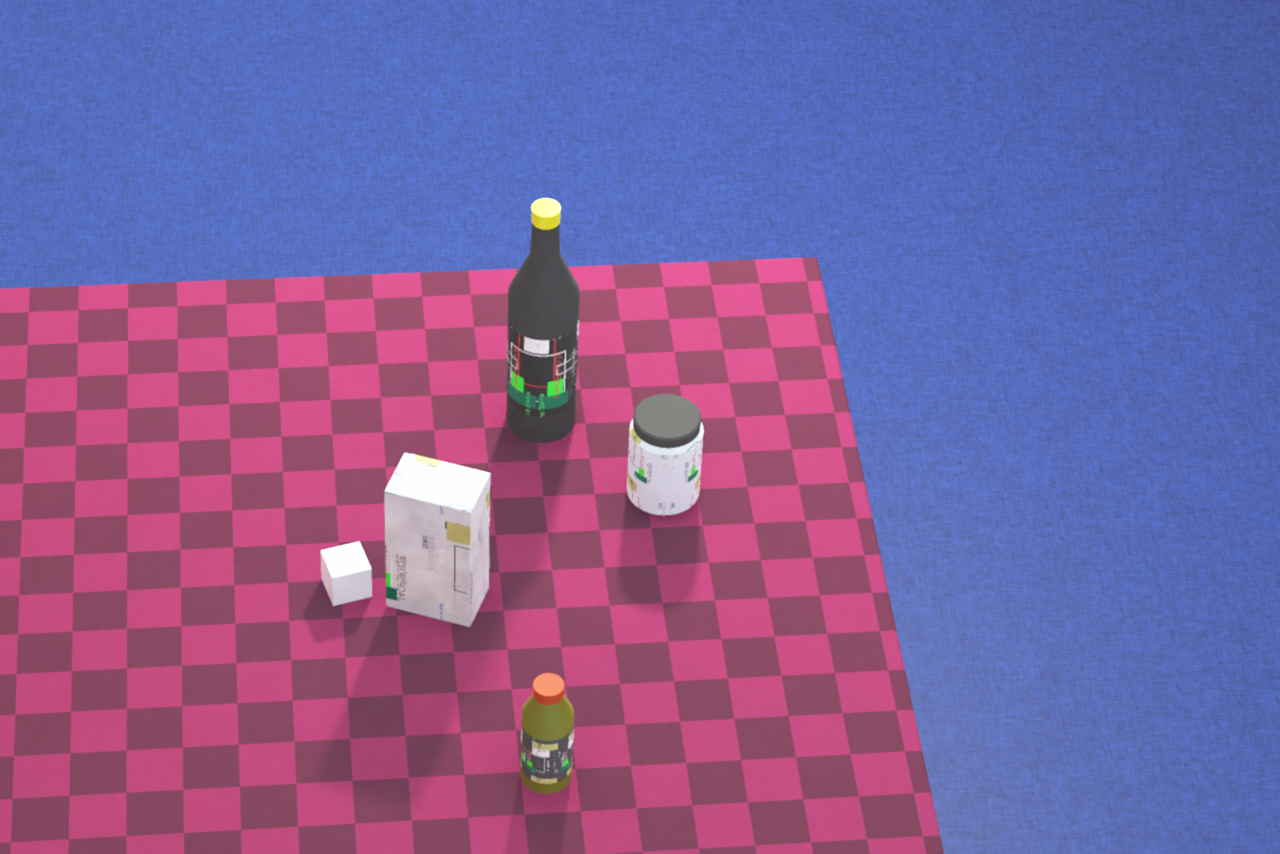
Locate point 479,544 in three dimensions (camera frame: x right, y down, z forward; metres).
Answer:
(-0.163, 0.119, 3.593)

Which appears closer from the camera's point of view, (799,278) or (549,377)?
(549,377)

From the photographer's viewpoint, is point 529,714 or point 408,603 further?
point 408,603

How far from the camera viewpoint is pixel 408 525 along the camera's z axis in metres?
3.564

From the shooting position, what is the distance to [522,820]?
345.3cm

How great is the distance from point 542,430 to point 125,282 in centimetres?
145.3

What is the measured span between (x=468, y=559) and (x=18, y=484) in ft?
1.744

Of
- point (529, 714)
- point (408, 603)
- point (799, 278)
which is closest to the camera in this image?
point (529, 714)

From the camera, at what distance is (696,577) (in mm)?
3703

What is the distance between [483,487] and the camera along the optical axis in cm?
355.2

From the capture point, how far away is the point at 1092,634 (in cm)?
467.8

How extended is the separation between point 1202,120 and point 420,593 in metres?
2.257

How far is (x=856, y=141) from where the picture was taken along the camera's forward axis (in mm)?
5418

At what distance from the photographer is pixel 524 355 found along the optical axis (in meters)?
3.761

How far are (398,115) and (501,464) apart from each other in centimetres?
170.3

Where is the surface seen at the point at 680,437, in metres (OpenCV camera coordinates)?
(0.042, 0.011, 3.692)

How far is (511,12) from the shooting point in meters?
5.624
